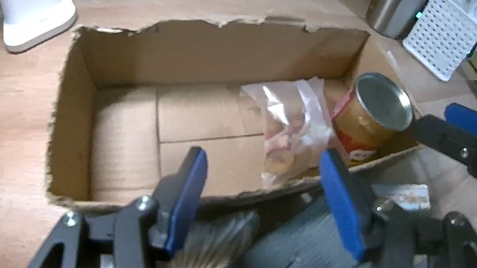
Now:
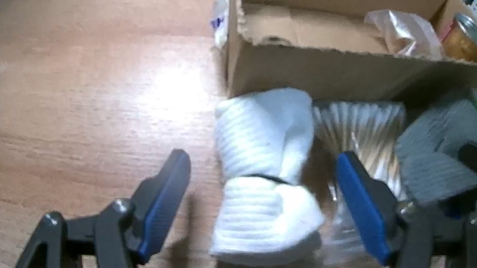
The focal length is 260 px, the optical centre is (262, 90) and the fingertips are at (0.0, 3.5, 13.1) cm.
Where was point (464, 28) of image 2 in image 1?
[363, 101]
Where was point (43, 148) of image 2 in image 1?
out of view
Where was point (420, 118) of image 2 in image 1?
[268, 237]
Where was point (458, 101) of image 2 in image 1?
[323, 217]
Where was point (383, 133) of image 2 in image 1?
[216, 253]
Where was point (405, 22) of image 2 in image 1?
[282, 100]
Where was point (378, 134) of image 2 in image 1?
[208, 255]
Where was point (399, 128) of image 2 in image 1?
[241, 245]
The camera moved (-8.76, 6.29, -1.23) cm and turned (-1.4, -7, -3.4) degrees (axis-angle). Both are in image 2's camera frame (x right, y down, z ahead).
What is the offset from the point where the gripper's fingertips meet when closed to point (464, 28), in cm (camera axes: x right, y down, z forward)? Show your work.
Same point in image 1: (363, 101)
Lens distortion: too large to triangulate
Estimated depth ≈ 17.3 cm
Right of the camera ≈ 17.8 cm
Down from the camera ≈ -5.4 cm
Offset = (right, down, depth) − fingertips = (17.8, -5.4, 17.3) − (0.0, 3.5, 13.1) = (17.8, -8.9, 4.2) cm
Between the fingers? no
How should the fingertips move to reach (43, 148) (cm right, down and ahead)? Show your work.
Same point in image 1: out of view, so can't triangulate
Estimated depth ≈ 11.5 cm
Right of the camera ≈ -13.6 cm
Down from the camera ≈ 3.6 cm
Offset = (right, down, depth) − fingertips = (-13.6, 3.6, 11.5) − (0.0, 3.5, 13.1) = (-13.6, 0.1, -1.6) cm
Between the fingers? no
